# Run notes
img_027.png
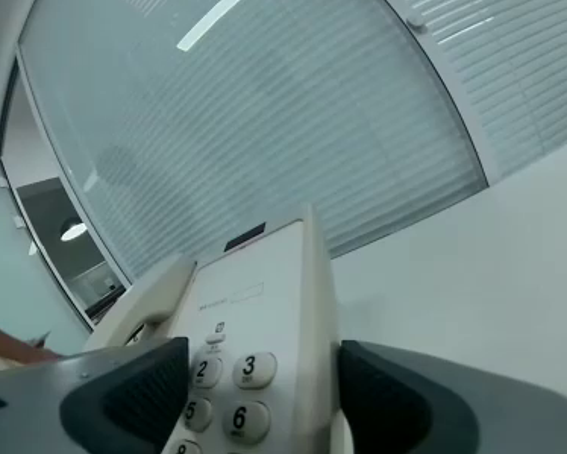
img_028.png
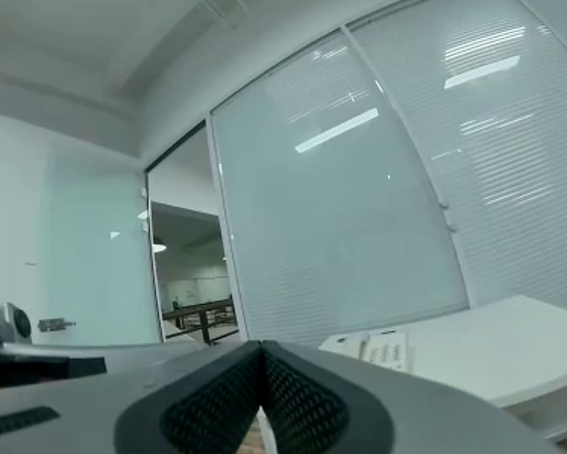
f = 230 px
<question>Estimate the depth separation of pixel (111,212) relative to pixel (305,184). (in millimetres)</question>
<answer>Depth difference is 406 millimetres.</answer>
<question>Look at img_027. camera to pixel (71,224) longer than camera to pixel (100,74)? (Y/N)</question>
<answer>Y</answer>
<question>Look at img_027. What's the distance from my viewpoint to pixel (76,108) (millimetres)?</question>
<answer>Close to 534 millimetres.</answer>
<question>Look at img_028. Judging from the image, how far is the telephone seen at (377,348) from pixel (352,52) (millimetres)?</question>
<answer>About 1352 millimetres, straight-line.</answer>
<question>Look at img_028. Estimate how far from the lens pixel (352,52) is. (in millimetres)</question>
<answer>1045 millimetres or so.</answer>
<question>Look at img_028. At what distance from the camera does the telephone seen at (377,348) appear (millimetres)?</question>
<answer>Approximately 516 millimetres.</answer>
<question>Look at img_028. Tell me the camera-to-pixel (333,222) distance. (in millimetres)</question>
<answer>Depth: 1013 millimetres.</answer>
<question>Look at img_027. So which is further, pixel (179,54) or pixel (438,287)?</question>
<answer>The more distant is pixel (179,54).</answer>
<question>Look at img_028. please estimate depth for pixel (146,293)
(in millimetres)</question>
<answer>1529 millimetres or so.</answer>
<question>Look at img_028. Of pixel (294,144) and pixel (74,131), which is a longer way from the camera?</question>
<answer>Pixel (74,131) sits farther back.</answer>
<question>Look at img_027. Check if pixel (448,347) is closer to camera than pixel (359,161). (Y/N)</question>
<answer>Y</answer>
